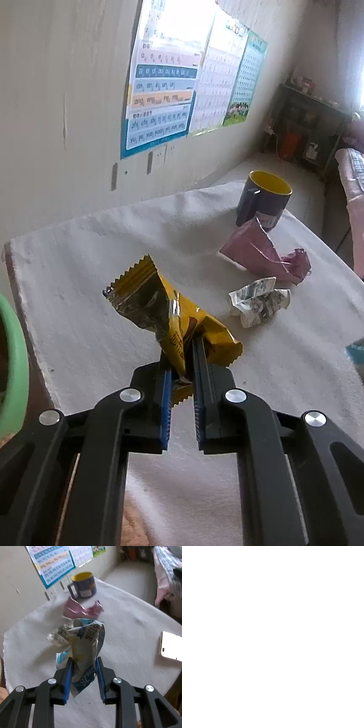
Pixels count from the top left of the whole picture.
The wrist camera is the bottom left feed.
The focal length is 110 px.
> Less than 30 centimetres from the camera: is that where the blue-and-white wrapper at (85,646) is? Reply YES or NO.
YES
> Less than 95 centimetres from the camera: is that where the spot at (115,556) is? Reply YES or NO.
NO
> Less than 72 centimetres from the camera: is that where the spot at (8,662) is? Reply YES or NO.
YES
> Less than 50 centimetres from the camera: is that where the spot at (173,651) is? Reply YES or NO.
YES
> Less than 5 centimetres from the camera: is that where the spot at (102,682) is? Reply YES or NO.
NO
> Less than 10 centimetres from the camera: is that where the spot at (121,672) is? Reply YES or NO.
NO
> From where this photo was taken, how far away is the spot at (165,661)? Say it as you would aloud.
Twenty-one centimetres
